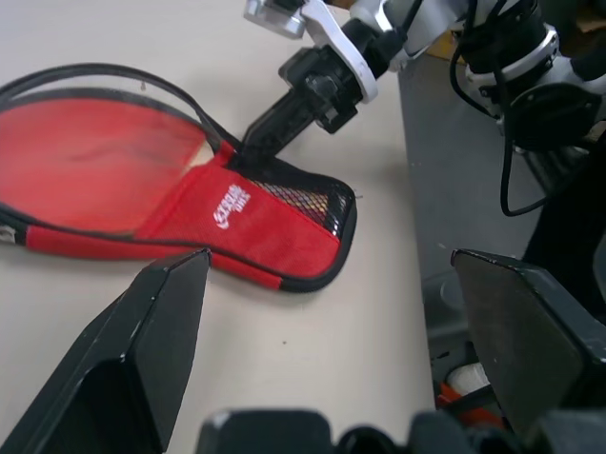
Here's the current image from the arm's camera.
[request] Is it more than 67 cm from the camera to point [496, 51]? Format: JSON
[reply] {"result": false}
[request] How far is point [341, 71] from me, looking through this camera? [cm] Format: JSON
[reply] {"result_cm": 25.3}
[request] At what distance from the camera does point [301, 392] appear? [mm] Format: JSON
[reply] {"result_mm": 191}
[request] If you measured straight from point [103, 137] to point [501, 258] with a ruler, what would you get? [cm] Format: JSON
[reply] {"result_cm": 28.4}
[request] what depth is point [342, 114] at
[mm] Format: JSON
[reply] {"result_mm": 276}
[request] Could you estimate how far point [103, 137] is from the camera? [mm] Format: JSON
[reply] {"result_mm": 278}
